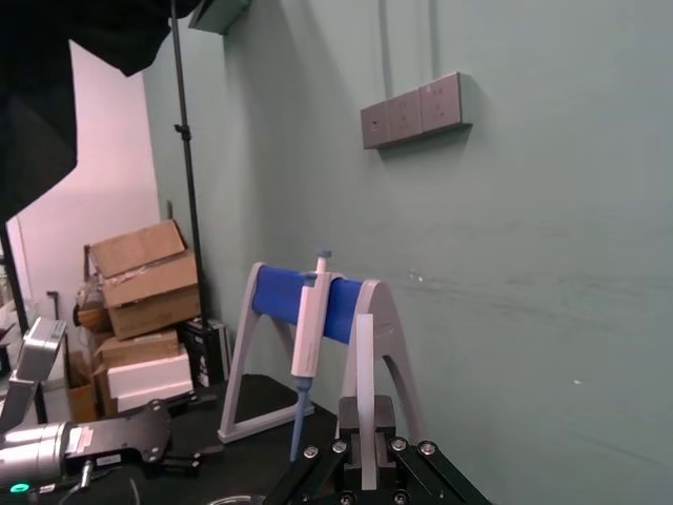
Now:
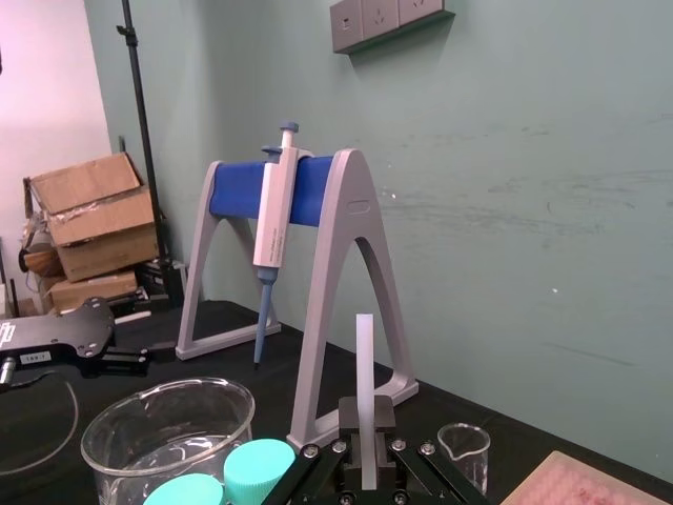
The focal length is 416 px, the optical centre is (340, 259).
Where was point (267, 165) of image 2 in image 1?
[304, 289]
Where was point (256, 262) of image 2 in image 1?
[293, 372]
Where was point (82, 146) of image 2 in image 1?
[134, 209]
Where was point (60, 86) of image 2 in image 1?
[118, 157]
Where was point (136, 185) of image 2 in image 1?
[181, 249]
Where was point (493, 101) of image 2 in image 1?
[510, 202]
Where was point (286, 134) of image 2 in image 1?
[320, 259]
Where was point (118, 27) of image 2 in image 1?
[175, 126]
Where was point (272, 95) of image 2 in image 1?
[308, 177]
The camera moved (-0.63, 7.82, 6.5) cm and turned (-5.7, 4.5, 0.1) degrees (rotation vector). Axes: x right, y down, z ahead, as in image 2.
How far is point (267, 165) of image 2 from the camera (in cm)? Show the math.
Match in image 1: (304, 289)
Lens distortion: small
Without the rotation = (304, 289) rotated by (5.7, -4.5, -0.1) degrees = (271, 248)
Disparity in y = 248 − 165 = 83 px
Pixels from centre = 248 − 259 = -11 px
Depth = (focal length × move down − pixels from centre × move ahead) / disparity = (416 × 7.82 − (-11) × 6.5) / 83 = (3253.12 − (-71.5)) / 83 = 3324.62 / 83 = 40.1 cm
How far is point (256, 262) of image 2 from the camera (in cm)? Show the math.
Match in image 1: (293, 372)
Lens distortion: small
Without the rotation = (293, 372) rotated by (5.7, -4.5, -0.1) degrees = (261, 330)
Disparity in y = 330 − 262 = 68 px
Pixels from centre = 330 − 259 = 71 px
Depth = (focal length × move down − pixels from centre × move ahead) / disparity = (416 × 7.82 − 71 × 6.5) / 68 = (3253.12 − 461.5) / 68 = 2791.62 / 68 = 41.1 cm
